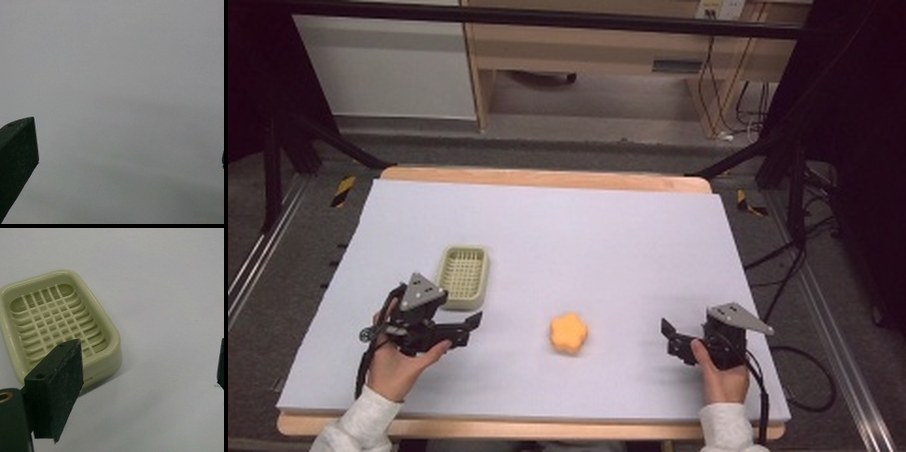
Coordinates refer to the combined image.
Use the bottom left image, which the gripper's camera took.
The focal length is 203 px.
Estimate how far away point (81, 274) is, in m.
0.264
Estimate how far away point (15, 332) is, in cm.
17.4
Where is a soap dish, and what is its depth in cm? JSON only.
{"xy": [58, 326], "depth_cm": 19.2}
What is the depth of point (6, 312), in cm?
18.1
